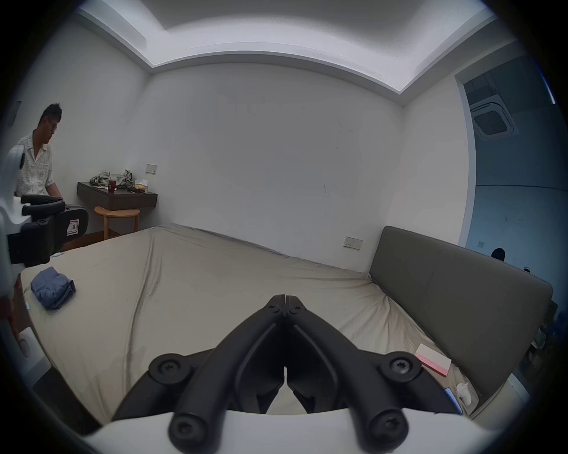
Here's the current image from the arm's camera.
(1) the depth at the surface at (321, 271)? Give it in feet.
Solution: 4.3
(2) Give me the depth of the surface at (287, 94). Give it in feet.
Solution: 4.2
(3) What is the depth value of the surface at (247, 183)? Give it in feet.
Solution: 4.6
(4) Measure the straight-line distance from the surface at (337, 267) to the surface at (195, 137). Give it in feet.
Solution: 6.0
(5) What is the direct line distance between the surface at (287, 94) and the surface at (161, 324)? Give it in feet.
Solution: 6.1
